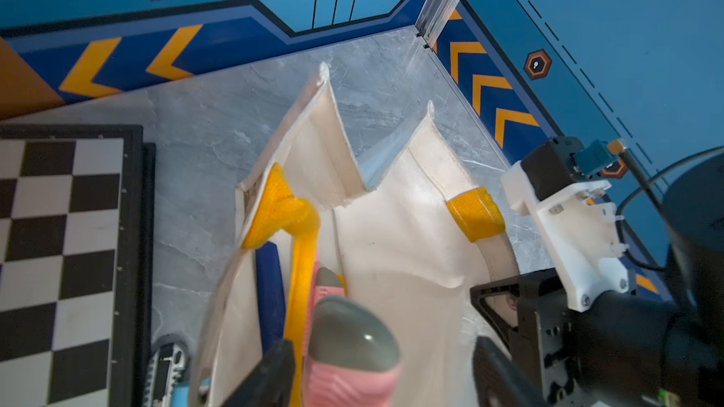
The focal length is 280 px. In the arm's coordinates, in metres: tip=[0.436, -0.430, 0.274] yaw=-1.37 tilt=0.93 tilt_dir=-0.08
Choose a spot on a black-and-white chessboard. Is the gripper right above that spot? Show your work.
Black-and-white chessboard: pixel (72, 317)
Spot straight below the gripper: (308, 334)
Error right in the picture ≈ -0.194 m
Error up in the picture ≈ 0.015 m
Picture right, in the arm's axes = (cos(yaw), sin(yaw)) = (cos(-1.37), sin(-1.37)) = (0.199, -0.980)
Picture up, in the arm's axes = (-sin(yaw), cos(yaw)) = (0.980, 0.199)
Move = error right × picture right + error up × picture up = -0.194 × (0.199, -0.980) + 0.015 × (0.980, 0.199) = (-0.024, 0.193) m
Goal = tip + move = (0.436, -0.430) + (-0.024, 0.193) = (0.412, -0.237) m
Distance to move = √((-0.024)² + 0.193²) = 0.194 m
Lined up (within 0.02 m)? 0.194 ≥ 0.02, so no
